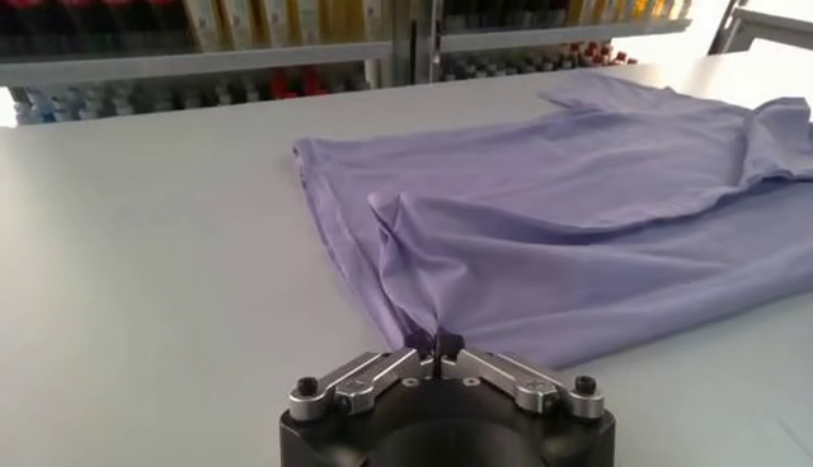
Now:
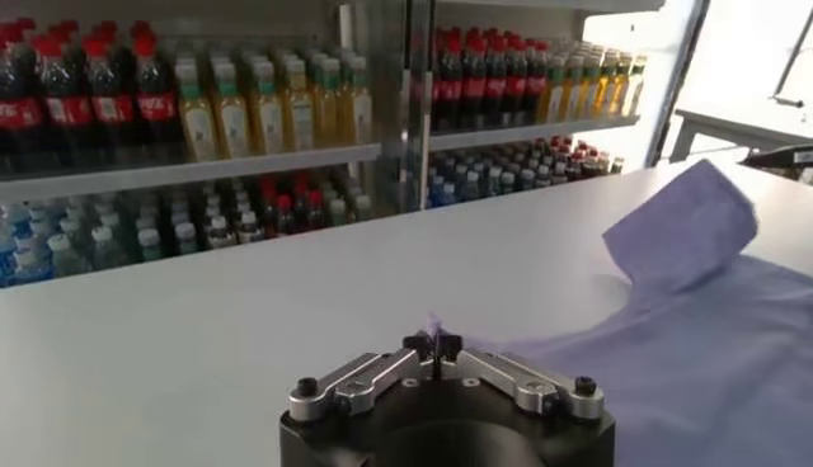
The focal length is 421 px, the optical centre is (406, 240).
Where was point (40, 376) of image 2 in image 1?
[5, 192]
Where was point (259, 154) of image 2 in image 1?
[265, 46]
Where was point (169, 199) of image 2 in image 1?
[183, 97]
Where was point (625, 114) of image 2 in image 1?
[674, 18]
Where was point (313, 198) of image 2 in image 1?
hidden
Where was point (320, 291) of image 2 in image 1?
[280, 144]
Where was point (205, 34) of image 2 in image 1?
out of view
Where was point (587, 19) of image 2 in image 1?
out of view
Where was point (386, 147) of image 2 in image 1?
[397, 45]
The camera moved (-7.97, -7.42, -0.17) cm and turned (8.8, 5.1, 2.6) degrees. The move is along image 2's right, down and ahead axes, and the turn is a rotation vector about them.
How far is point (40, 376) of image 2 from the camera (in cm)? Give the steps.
Same point in image 1: (5, 192)
Lens distortion: small
Without the rotation = (5, 192) rotated by (-8.8, -5.1, -2.6) degrees = (-73, 276)
Parallax in x = -73 - 40 = -113 px
Pixels from centre = -73 - 406 = -479 px
Depth = (focal length * move right - pixels from centre * move ahead) / parallax = (421 * (-7.97) - (-479) * (-0.17)) / (-113) = (-3355.37 - 81.43) / (-113) = -3436.8 / (-113) = 30.4 cm
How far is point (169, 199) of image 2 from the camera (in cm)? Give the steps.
Same point in image 1: (183, 97)
Lens distortion: small
Without the rotation = (183, 97) rotated by (-8.8, -5.1, -2.6) degrees = (137, 172)
Parallax in x = 137 - 169 = -32 px
Pixels from centre = 137 - 406 = -269 px
Depth = (focal length * move right - pixels from centre * move ahead) / parallax = (421 * (-7.97) - (-269) * (-0.17)) / (-32) = (-3355.37 - 45.73) / (-32) = -3401.1 / (-32) = 106.3 cm
